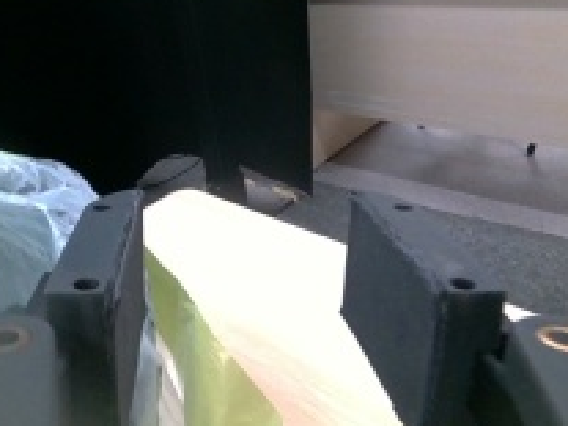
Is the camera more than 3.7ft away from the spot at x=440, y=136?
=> yes
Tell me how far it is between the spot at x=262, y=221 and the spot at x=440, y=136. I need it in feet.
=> Approximately 6ft.
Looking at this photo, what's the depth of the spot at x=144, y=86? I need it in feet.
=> I'd say 6ft.
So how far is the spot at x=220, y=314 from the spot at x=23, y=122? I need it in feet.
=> ~4ft
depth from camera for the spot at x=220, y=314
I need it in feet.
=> 2ft.
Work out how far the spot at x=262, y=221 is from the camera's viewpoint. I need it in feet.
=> Approximately 2ft.
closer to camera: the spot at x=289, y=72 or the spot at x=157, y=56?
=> The spot at x=289, y=72 is closer.
